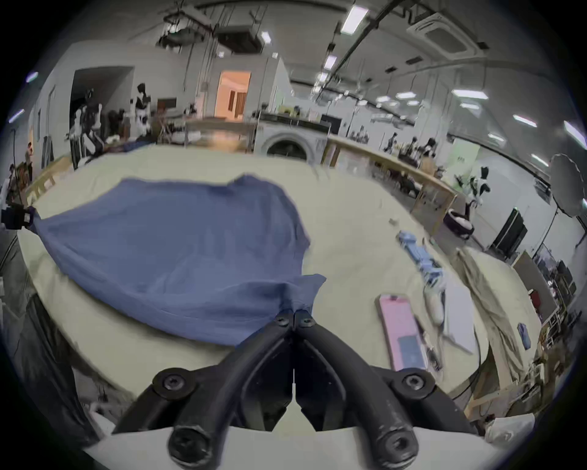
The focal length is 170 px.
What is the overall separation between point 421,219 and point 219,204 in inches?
128.19

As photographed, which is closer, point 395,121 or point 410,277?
point 410,277

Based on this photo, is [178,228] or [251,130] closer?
[178,228]

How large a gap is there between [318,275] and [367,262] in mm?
144

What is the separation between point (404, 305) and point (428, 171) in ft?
7.813

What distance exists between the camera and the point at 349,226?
0.491 m

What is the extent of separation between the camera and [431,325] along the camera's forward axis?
0.253 meters

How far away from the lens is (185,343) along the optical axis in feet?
0.549

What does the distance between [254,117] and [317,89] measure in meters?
5.558

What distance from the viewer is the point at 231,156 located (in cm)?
84.1

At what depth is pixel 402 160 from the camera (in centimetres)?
171.6

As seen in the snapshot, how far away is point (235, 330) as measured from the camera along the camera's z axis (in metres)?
0.167

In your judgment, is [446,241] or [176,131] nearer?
[446,241]

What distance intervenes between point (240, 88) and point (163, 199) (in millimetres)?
6908

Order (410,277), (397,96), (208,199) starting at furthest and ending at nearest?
(397,96)
(208,199)
(410,277)

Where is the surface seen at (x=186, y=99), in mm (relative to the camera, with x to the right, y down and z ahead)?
(-3525, -4442, 3835)

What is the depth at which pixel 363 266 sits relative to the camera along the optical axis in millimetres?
367

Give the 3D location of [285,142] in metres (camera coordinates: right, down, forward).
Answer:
(-0.068, -0.779, 1.327)

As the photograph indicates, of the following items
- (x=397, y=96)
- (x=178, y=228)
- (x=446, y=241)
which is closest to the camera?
(x=178, y=228)

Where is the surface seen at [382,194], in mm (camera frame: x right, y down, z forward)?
(485, -219, 852)

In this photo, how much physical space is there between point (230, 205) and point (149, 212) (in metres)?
0.218

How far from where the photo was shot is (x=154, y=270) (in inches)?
9.01

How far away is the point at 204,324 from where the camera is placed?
160 millimetres
